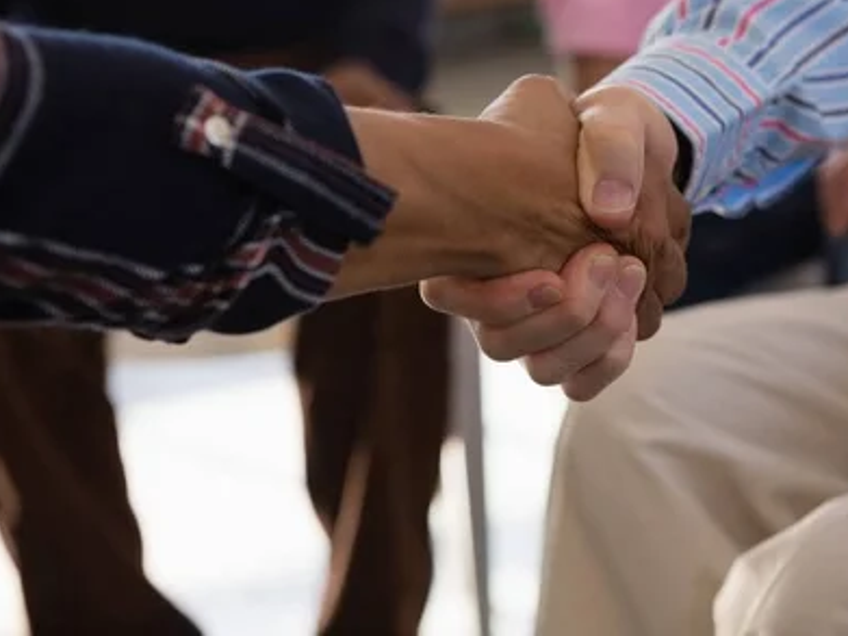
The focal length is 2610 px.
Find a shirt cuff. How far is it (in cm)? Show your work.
Location: (710, 118)
Endpoints: (660, 42), (762, 202)
Size in pixels = √((762 − 660)² + (202 − 42)²) = 190 px
True size ≈ 8.0 cm
Depth = focal length × true size / size in pixels = 2610 × 8.0 / 190 = 109.9 cm
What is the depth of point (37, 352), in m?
1.482
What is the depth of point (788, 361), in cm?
112.4
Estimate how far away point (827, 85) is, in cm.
113.0
